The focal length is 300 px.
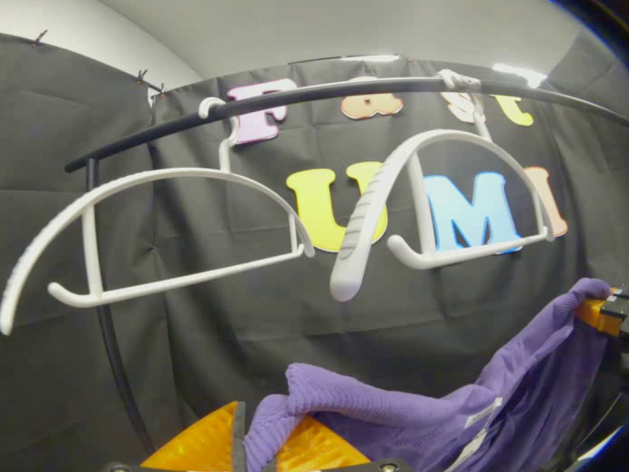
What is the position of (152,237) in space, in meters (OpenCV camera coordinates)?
(-0.646, 0.000, 1.037)

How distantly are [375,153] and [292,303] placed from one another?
702 mm

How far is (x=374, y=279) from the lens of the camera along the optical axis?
886 mm

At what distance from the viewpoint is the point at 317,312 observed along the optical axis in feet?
2.865

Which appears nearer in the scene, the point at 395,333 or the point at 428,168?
the point at 395,333

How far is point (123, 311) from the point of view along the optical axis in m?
0.790

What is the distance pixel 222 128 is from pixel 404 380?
1315mm

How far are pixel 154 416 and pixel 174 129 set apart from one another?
3.388 ft

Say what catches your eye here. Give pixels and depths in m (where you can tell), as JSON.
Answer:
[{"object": "purple knit garment", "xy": [438, 412]}, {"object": "black rail", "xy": [356, 89], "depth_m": 0.264}]

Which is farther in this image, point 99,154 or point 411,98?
point 411,98

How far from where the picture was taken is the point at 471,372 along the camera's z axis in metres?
0.767

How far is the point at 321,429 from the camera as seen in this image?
10.0cm

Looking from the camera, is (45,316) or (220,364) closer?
(45,316)

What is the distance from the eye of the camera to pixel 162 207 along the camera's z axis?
1.071m

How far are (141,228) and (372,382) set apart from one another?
1.058 meters

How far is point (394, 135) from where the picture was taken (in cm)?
109.3

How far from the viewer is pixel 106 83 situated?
3.070ft

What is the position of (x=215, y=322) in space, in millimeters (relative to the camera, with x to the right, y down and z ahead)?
(-324, 330, 893)
